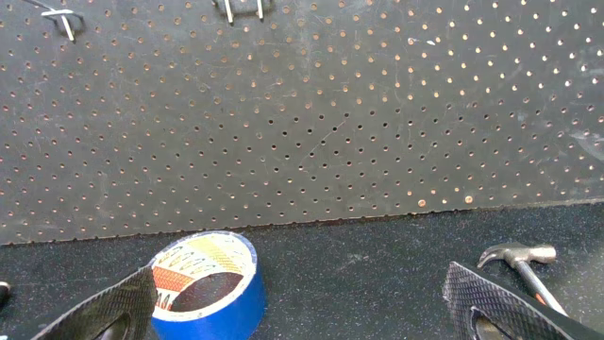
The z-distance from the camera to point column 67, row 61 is 30.0 cm.
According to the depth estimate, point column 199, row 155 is 32.6 cm from the camera.
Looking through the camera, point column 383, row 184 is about 33.2 cm away.
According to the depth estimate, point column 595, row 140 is 31.3 cm from the camera.
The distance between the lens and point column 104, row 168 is 33.4 cm.
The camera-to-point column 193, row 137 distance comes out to 32.0 cm.
